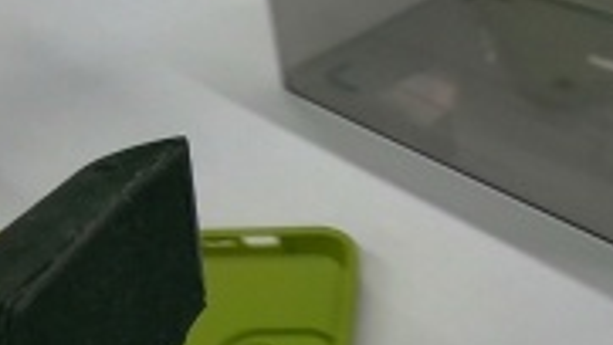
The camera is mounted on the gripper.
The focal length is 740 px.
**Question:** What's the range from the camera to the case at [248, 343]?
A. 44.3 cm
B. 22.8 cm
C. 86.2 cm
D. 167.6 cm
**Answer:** B.

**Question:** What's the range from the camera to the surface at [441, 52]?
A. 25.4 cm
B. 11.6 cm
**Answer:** A.

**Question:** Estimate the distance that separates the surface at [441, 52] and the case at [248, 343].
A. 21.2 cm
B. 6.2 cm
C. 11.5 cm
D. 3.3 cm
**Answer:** C.

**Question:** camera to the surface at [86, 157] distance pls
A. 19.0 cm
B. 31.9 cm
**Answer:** B.

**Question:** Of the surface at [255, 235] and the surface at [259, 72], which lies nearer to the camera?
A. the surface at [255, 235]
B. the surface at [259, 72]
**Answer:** A.

